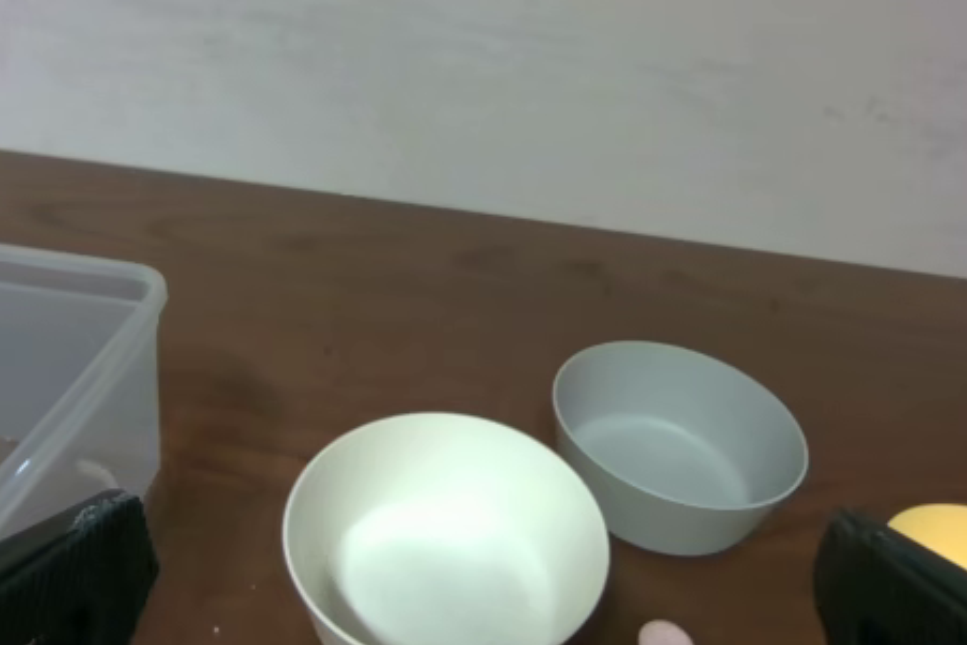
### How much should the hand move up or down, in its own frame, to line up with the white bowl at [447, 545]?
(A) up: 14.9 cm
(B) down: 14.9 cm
(B)

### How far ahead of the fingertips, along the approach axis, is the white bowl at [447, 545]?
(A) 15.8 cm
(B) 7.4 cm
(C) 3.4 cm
(A)

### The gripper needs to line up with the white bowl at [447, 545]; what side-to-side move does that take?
Left: 1.2 cm

